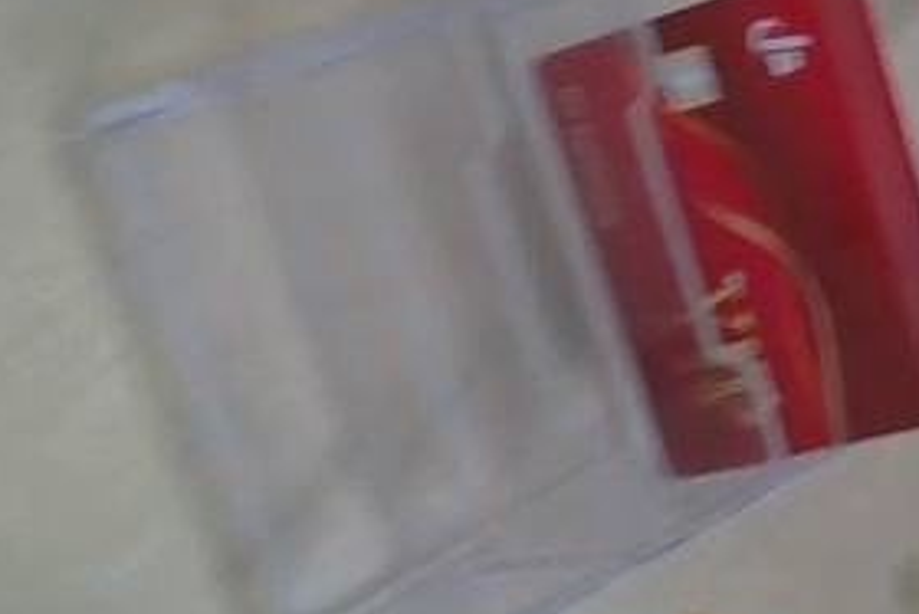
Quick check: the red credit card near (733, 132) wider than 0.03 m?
yes

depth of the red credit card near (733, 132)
235 mm

